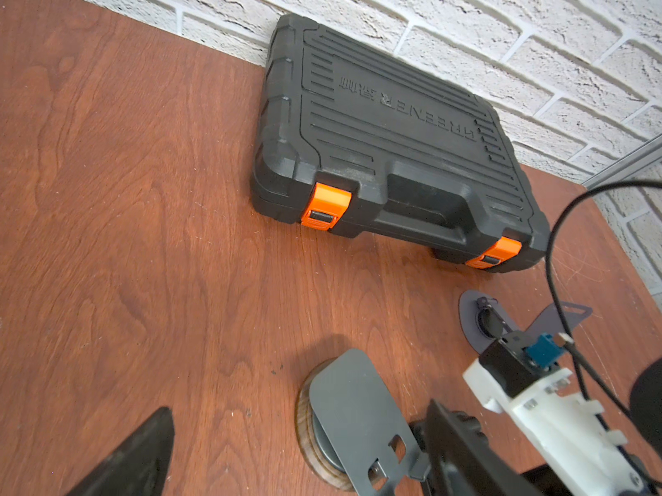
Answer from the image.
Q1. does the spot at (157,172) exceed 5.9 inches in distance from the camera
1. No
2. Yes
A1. 2.

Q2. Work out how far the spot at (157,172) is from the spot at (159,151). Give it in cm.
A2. 2.8 centimeters

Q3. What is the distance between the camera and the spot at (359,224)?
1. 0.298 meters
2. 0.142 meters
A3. 1.

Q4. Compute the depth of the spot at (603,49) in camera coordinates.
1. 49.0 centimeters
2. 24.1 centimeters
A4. 1.

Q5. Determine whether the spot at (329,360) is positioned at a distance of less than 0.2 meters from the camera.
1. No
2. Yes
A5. 1.

